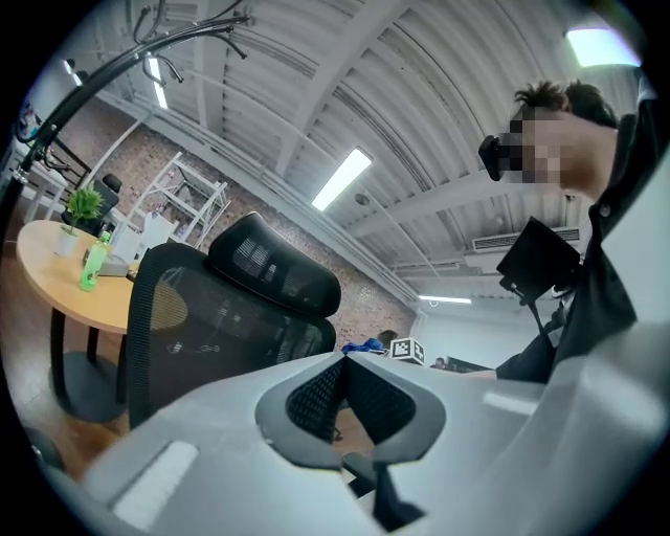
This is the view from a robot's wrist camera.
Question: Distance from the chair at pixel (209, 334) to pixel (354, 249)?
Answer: roughly 2.92 metres

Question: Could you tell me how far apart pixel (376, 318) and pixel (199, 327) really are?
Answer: roughly 3.91 metres

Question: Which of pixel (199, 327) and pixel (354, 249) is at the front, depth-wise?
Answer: pixel (199, 327)

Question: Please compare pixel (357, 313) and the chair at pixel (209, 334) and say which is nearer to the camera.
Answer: the chair at pixel (209, 334)

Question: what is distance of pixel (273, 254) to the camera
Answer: roughly 0.33 metres

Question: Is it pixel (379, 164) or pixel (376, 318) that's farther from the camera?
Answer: pixel (376, 318)

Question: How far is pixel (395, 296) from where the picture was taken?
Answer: roughly 4.14 metres

